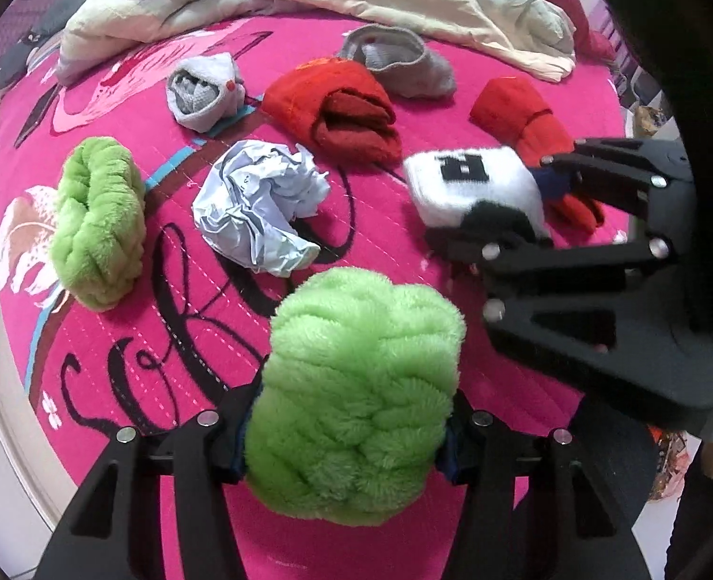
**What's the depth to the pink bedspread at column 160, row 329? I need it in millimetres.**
about 127 millimetres

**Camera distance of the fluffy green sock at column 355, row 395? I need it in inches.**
about 2.7 inches

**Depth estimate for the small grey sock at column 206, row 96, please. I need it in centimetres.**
about 13.7 centimetres

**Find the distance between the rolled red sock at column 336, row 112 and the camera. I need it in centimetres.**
about 13.2 centimetres

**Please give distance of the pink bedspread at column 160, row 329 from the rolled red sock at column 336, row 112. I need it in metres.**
about 0.146 metres

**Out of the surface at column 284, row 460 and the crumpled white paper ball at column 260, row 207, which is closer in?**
the surface at column 284, row 460

